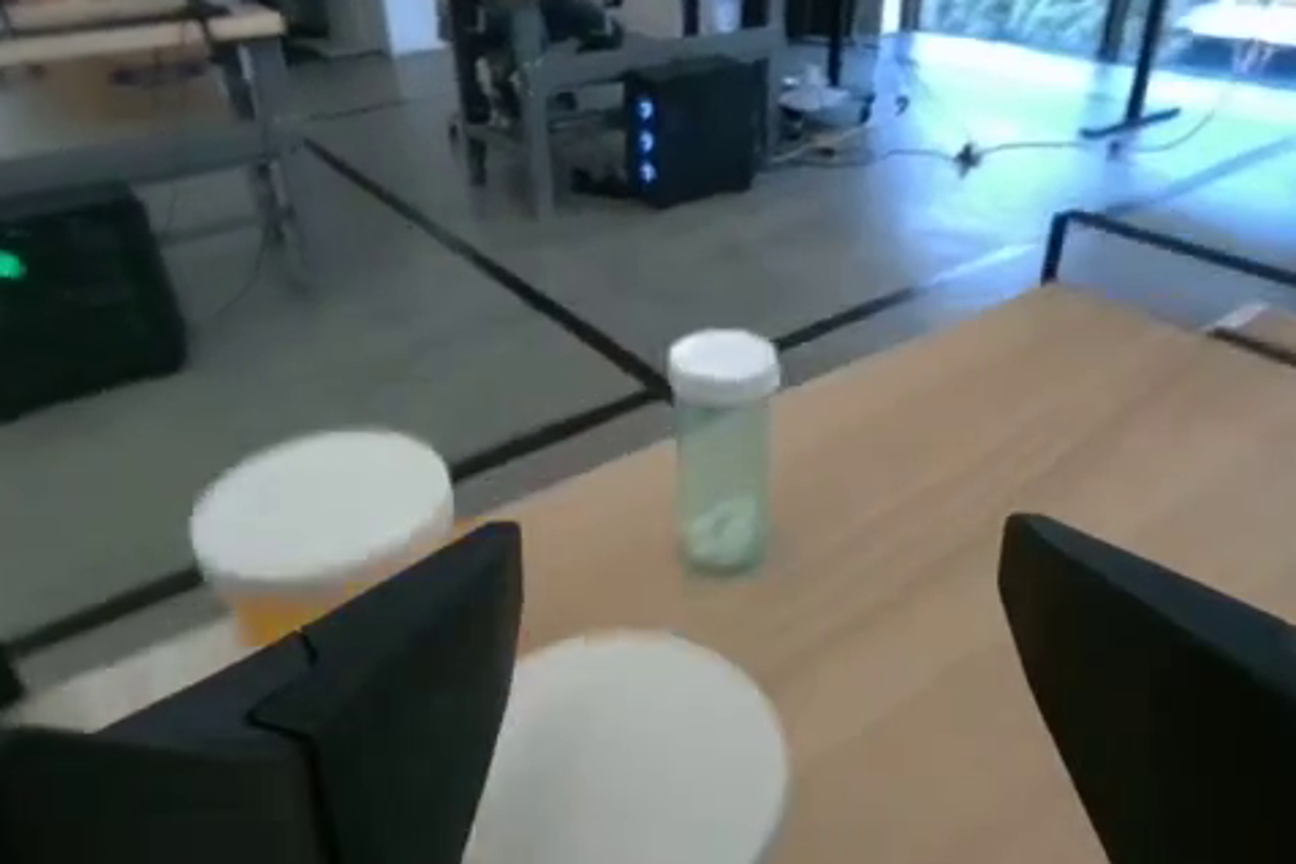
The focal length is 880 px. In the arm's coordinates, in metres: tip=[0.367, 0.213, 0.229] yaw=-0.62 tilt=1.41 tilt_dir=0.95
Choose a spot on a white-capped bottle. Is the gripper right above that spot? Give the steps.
White-capped bottle: pixel (721, 357)
Going straight down, the gripper lands at: (752, 696)
Error right in the image ≈ 0.000 m
Error up in the image ≈ 0.107 m
Image right, in the arm's axes = (cos(yaw), sin(yaw)) = (cos(-0.62), sin(-0.62)) = (0.814, -0.581)
Image up, in the arm's axes = (-sin(yaw), cos(yaw)) = (0.581, 0.814)
Move = error right · image right + error up · image up = 0.000 · (0.814, -0.581) + 0.107 · (0.581, 0.814) = (0.062, 0.087) m
Target = tip + move = (0.367, 0.213) + (0.062, 0.087) = (0.429, 0.300) m
Distance to move = √(0.062² + 0.087²) = 0.107 m
Lined up (within 0.02 m)? 0.107 ≥ 0.02, so no
